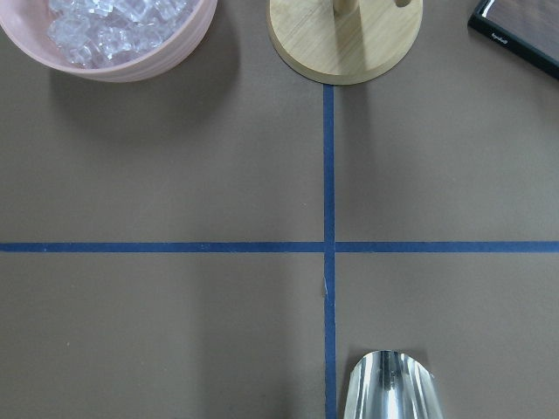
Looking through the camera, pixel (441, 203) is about 37.9 centimeters away.
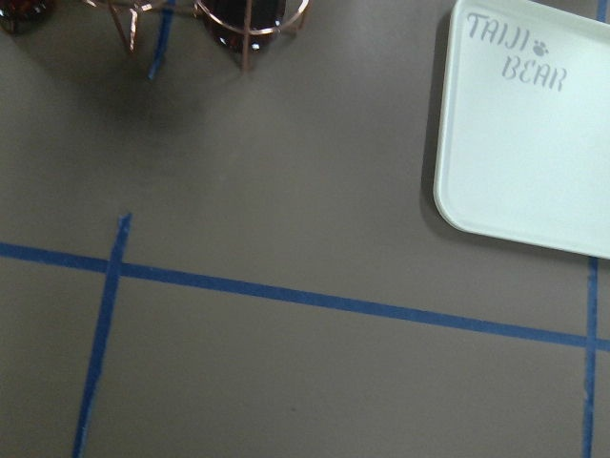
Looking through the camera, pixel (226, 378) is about 32.6 centimeters away.
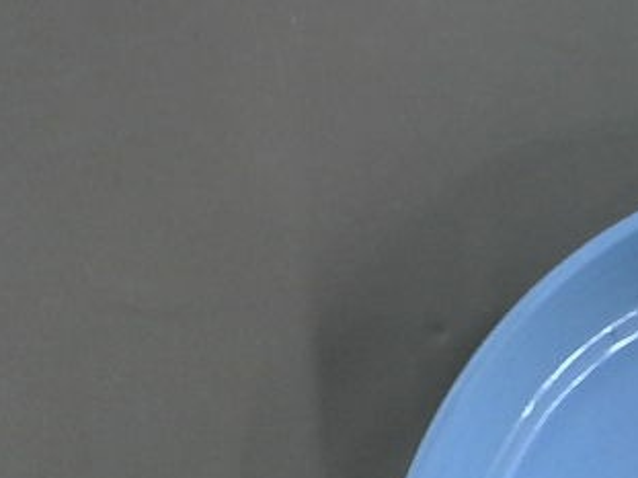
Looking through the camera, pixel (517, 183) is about 20.9 centimeters away.
